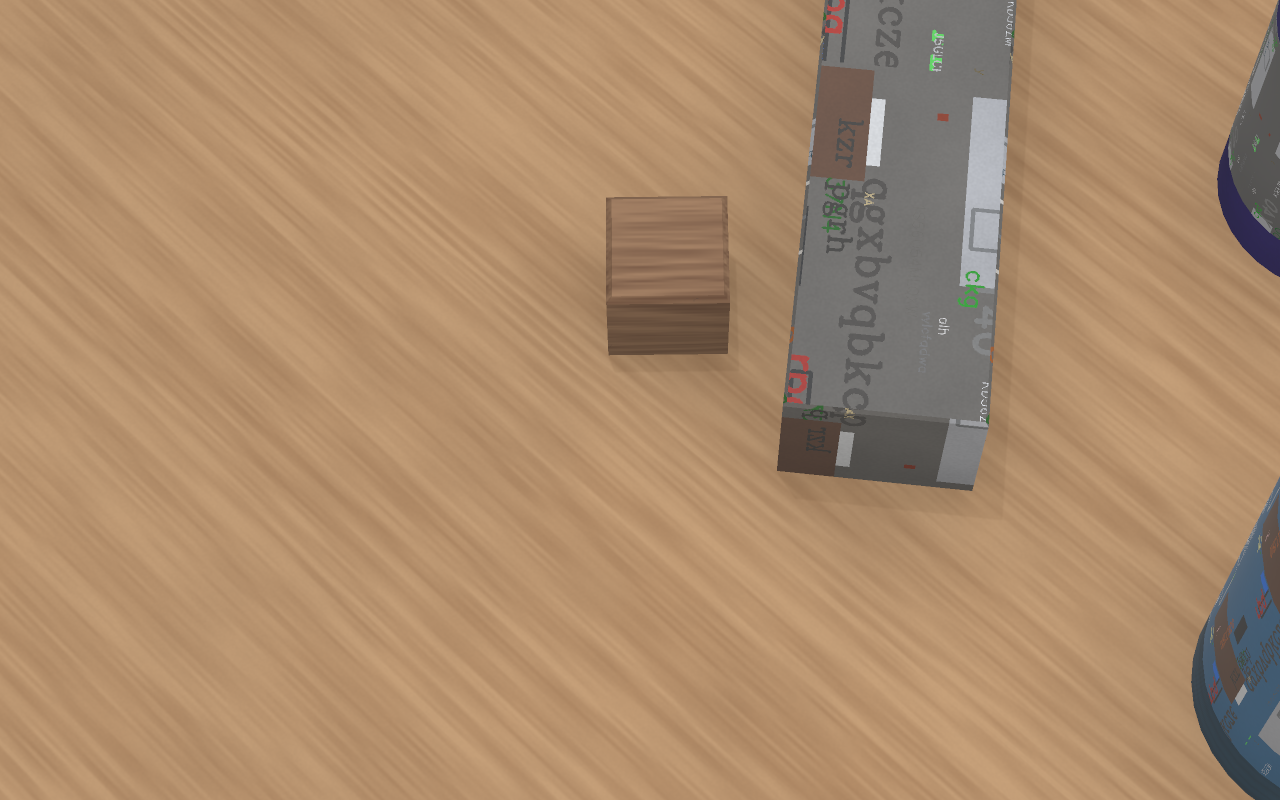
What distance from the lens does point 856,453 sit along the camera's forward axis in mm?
617

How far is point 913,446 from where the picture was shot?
24.03 inches

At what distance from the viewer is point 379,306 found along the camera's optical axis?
65.3 centimetres

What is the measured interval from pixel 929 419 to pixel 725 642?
71 mm

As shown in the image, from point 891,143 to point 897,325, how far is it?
0.161 ft

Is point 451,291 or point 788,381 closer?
point 788,381

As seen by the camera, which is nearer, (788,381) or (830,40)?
(788,381)

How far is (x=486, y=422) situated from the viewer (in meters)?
0.64

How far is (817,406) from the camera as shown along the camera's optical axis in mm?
599

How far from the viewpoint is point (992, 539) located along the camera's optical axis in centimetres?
62.4

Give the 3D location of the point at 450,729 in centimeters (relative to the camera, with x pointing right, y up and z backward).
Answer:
(-4.4, -7.6, -60.4)

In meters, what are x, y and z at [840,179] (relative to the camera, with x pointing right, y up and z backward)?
(0.048, 0.052, -0.625)

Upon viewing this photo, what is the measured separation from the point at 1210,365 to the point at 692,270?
131mm

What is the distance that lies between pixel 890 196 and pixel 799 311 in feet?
0.12

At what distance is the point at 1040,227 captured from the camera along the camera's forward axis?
2.169 ft

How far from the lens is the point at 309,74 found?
2.241 feet

